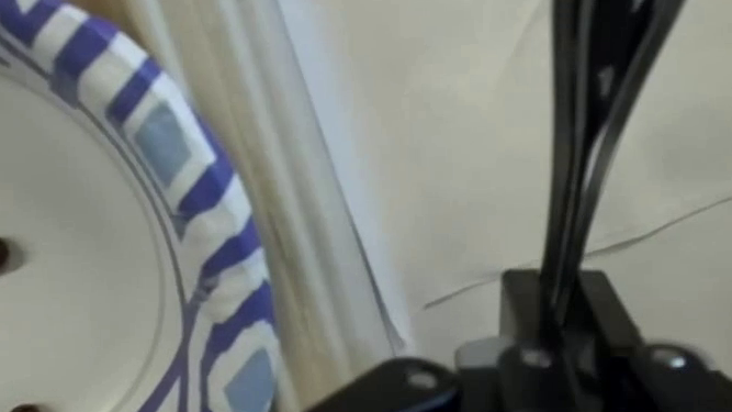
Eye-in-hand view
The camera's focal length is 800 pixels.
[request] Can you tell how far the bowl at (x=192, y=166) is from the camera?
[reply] About 0.166 metres.
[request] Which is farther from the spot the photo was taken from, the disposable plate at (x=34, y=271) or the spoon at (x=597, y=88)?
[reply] Farther: the disposable plate
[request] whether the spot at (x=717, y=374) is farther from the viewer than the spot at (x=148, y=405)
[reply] no
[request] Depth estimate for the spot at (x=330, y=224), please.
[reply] 0.197 metres or so.
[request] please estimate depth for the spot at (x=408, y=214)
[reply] Somewhere near 0.201 metres.
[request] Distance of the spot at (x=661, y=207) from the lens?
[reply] Around 0.208 metres.
